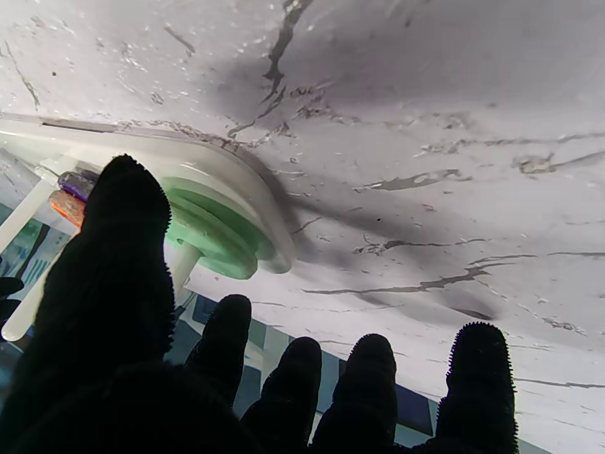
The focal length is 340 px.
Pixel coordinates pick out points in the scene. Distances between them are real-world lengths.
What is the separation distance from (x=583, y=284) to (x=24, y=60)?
20.6 centimetres

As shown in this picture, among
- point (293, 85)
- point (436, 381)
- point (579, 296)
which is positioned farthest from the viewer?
point (436, 381)

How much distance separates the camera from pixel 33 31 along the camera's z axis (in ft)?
0.358

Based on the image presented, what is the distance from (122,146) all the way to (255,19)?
0.089 meters

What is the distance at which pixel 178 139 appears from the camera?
127 mm

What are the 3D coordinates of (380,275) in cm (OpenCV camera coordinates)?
(3.2, 2.1, 15.0)

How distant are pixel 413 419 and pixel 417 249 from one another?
1.514 feet

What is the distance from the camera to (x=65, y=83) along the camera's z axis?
0.130 m

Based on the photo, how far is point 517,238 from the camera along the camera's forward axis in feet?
0.311

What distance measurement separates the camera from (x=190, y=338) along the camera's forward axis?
0.608m

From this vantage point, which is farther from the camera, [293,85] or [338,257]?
[338,257]

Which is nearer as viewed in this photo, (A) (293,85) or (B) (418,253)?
(A) (293,85)

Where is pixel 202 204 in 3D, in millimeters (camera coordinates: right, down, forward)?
(-39, -9, 131)

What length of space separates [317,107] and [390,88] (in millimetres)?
19

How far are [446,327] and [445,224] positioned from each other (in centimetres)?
8.4

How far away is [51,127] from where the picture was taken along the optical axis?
164 millimetres

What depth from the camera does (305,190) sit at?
0.391 feet

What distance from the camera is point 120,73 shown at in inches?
4.27

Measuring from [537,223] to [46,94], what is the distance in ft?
0.623

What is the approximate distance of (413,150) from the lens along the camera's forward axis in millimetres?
85

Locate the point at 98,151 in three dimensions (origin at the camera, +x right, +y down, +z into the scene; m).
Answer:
(-0.091, -0.034, 0.146)

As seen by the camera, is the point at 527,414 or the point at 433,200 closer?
the point at 433,200

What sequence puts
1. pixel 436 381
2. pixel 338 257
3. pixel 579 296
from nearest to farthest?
1. pixel 579 296
2. pixel 338 257
3. pixel 436 381
